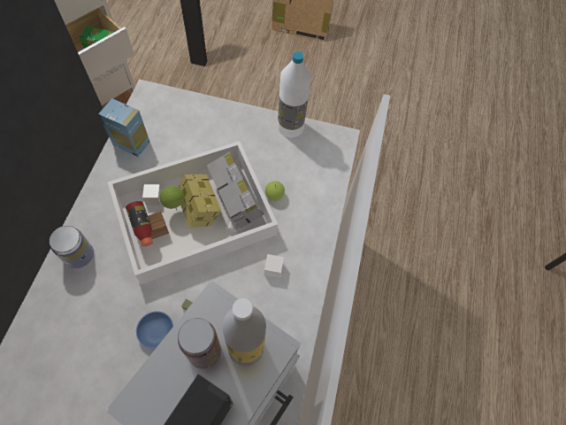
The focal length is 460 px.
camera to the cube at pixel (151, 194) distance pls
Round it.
133 centimeters
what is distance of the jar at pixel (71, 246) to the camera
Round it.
118 centimeters
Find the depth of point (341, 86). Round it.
262 centimeters
